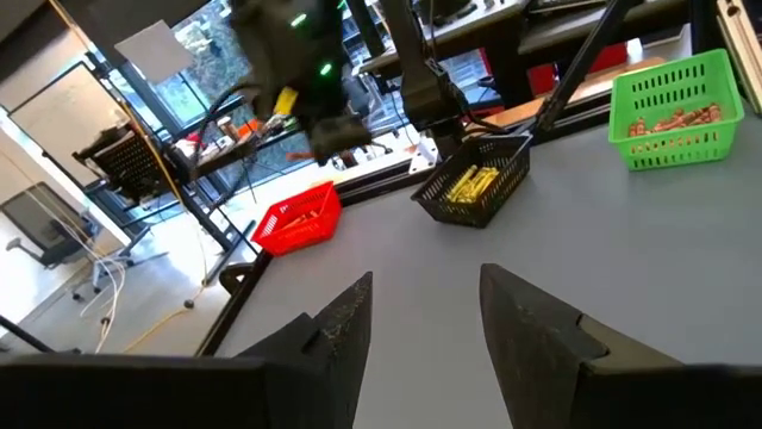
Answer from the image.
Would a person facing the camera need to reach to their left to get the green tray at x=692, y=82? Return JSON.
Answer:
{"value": "yes"}
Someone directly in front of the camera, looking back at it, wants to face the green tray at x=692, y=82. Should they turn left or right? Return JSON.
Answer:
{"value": "left"}
